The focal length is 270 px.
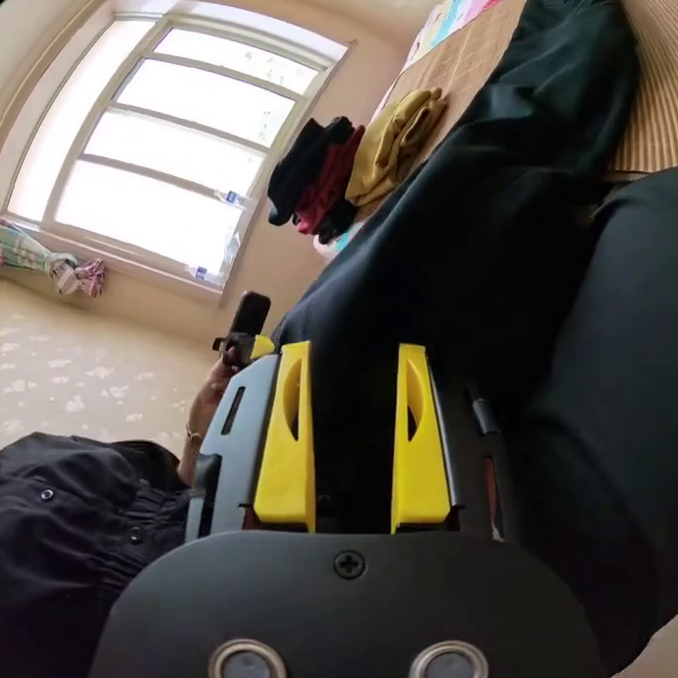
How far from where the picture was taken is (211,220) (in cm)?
141.6

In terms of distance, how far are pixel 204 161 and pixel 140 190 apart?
42.1 cm

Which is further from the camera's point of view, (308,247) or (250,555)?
(308,247)

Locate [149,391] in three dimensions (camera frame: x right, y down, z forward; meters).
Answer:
(-0.665, 0.175, 0.825)

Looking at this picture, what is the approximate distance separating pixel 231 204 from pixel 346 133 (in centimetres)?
98.3

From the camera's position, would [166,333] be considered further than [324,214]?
Yes

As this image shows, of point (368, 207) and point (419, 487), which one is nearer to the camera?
point (419, 487)

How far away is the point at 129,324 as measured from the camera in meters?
1.204

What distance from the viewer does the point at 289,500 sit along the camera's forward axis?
0.195 ft

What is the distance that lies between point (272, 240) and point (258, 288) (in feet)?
0.880

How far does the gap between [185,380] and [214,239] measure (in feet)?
2.840

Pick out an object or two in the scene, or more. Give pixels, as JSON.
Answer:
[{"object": "pants", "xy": [507, 195]}, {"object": "window", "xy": [173, 145]}]

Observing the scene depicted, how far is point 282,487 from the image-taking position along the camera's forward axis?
62mm

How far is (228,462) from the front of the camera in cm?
6.8

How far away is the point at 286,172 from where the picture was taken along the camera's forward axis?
630mm

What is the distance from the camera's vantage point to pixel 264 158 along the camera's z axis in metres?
1.382

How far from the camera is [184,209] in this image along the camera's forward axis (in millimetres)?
1357

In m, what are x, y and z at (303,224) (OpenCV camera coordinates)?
(-0.115, -0.365, 0.837)
